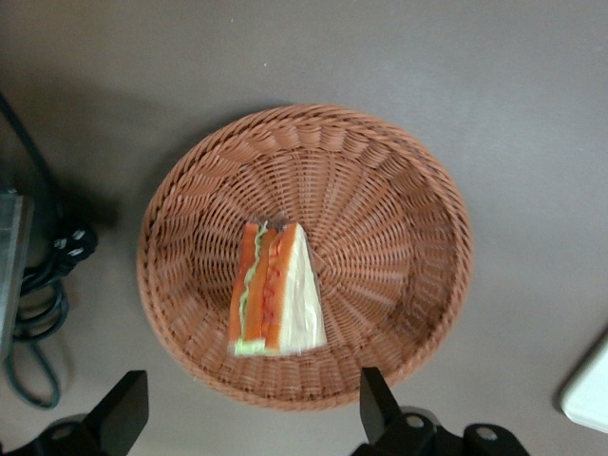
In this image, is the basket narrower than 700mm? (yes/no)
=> Yes.
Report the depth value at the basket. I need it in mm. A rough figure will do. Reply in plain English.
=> About 343mm.
